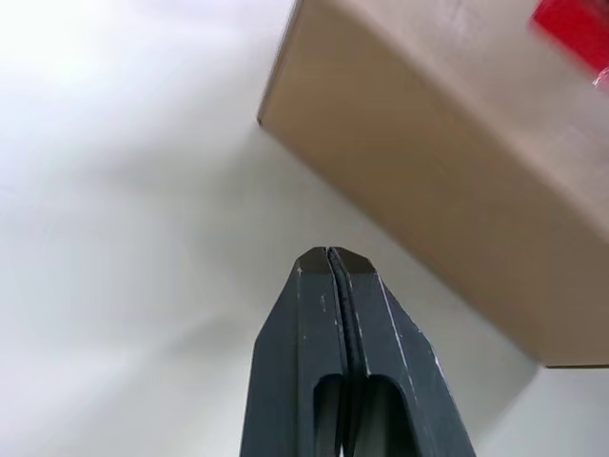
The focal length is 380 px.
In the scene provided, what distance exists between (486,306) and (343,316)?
9.2 centimetres

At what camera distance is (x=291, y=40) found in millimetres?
96

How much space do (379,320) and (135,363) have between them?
0.238 feet

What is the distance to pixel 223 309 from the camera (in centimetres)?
11.0

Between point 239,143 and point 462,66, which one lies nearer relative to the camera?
point 462,66

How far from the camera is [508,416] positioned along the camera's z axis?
0.126 m

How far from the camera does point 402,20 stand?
0.083m

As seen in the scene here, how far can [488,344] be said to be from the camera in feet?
0.433

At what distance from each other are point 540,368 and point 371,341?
11.1cm

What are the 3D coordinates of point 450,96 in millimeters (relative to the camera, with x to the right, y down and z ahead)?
(33, -30, 82)

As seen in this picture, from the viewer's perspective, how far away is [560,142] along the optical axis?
0.087 m

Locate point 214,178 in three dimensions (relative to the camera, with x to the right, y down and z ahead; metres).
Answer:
(-0.029, -0.017, 0.122)

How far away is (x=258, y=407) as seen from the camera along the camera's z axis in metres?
0.055

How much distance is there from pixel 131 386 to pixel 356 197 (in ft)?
0.291

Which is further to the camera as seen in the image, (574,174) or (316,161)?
(316,161)

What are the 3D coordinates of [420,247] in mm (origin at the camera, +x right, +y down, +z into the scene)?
(41, 6, 131)

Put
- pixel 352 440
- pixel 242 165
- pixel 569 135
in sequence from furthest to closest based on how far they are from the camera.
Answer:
pixel 242 165 → pixel 569 135 → pixel 352 440

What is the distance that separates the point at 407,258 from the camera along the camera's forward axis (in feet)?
0.438

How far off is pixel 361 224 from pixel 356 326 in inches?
2.82

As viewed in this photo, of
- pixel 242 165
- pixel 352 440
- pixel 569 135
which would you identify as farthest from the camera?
pixel 242 165

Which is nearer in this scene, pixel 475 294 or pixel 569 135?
pixel 569 135

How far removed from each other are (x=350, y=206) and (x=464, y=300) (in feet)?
0.177

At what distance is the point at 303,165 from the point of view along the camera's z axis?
0.437 ft
